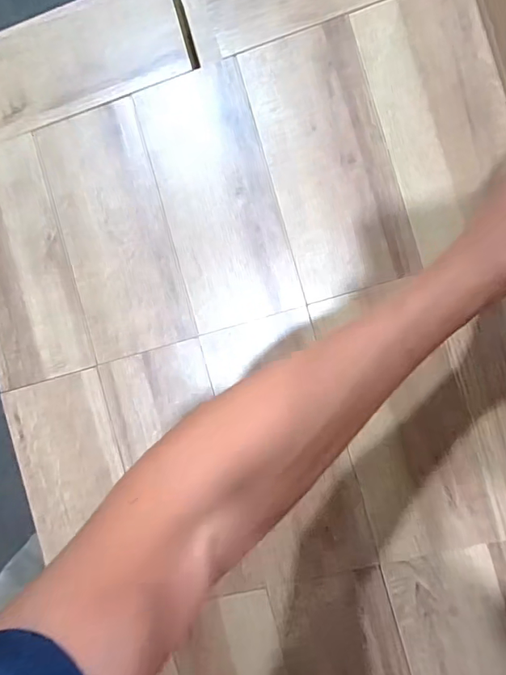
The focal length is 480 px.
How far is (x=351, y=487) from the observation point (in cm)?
55.6

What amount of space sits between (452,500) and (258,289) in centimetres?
31.4

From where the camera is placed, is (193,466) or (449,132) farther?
(449,132)

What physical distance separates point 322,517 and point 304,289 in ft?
0.848

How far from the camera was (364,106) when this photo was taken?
0.533m

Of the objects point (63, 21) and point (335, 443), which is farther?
point (63, 21)

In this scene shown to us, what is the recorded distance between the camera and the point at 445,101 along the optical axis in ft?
1.712

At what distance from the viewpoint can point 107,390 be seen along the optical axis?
1.939ft

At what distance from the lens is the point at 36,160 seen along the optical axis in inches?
22.85

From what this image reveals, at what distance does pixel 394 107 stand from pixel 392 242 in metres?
0.148

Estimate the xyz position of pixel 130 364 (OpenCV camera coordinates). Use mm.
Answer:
(-149, 32, 586)

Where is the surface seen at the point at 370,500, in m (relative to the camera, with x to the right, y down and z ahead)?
(0.131, 0.182, 0.556)

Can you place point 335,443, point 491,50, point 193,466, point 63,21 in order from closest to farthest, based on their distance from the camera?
1. point 193,466
2. point 335,443
3. point 491,50
4. point 63,21

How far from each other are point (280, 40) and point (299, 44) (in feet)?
0.076

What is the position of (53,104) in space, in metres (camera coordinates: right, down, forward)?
(-0.246, -0.287, 0.578)

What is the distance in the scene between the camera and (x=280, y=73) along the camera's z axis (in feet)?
1.778

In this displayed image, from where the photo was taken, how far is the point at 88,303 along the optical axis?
0.587 meters

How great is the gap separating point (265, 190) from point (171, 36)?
0.216 metres

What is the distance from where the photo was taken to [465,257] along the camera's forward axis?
1.005 feet

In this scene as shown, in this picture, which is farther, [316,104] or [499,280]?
[316,104]

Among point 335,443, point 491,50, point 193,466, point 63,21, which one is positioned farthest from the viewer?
point 63,21

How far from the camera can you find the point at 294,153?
0.542m

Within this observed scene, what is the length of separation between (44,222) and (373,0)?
45.7 cm
